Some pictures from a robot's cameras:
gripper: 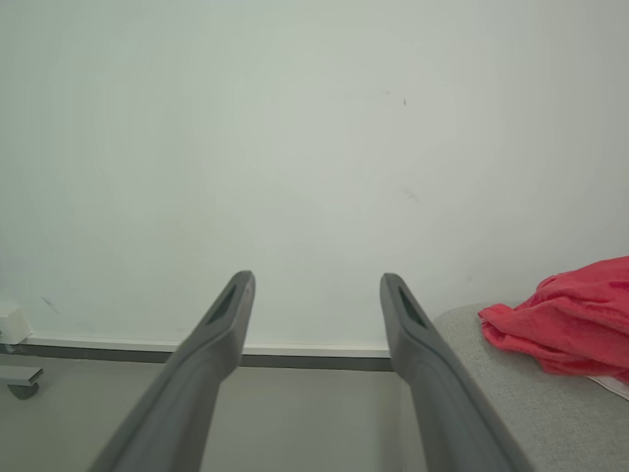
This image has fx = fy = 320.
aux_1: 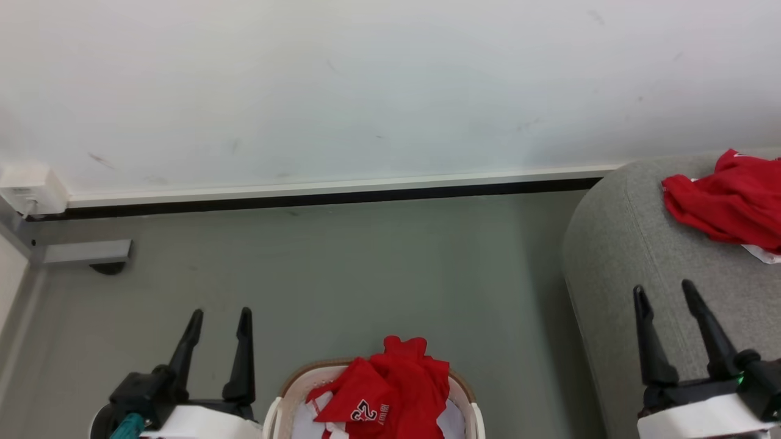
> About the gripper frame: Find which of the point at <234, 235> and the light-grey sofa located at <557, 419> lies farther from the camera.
The farther one is the point at <234, 235>.
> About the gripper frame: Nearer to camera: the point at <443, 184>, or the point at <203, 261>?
The point at <443, 184> is closer.
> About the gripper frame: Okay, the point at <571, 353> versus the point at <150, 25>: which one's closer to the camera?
I'd say the point at <571, 353>.
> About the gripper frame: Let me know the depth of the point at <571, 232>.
Looks like 59.1cm.
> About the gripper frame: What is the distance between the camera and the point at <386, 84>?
Depth: 55.1cm.
